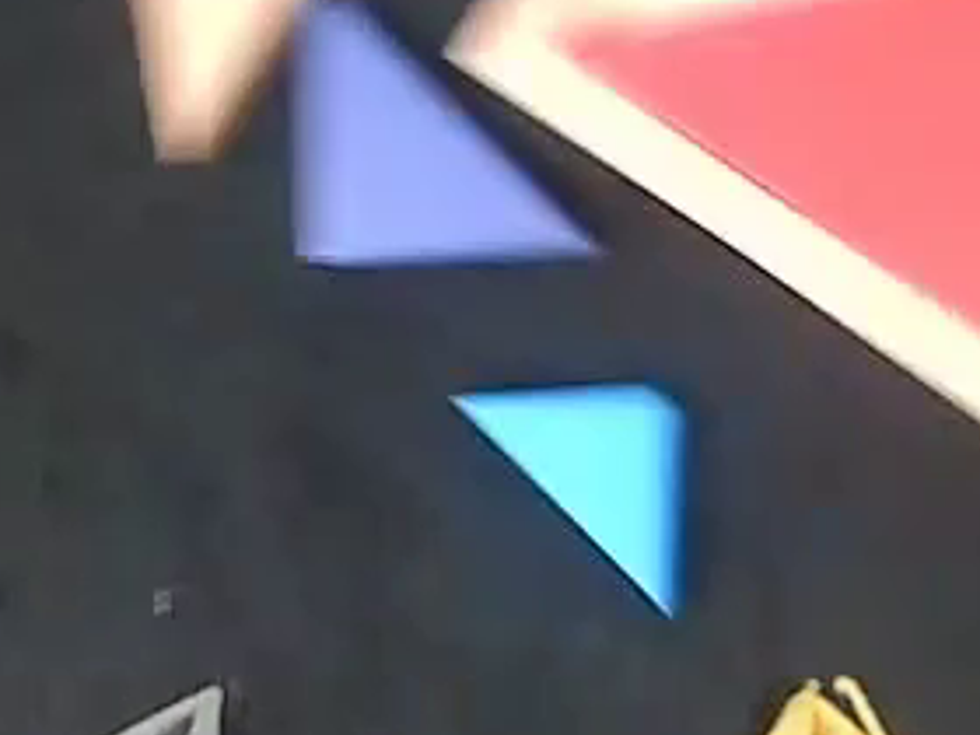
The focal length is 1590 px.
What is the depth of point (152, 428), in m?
0.304
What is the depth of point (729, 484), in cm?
25.7
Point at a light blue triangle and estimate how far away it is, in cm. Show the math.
Position in the image: (603, 467)
Endpoints: (561, 509), (673, 399)
Size in pixels = sqrt((673 - 561)**2 + (509 - 399)**2) = 157 px
Physical size ~ 2.7 cm
Distance = focal length * physical size / size in pixels = 1590 * 2.7 / 157 = 27.3 cm
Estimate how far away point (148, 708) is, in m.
0.312
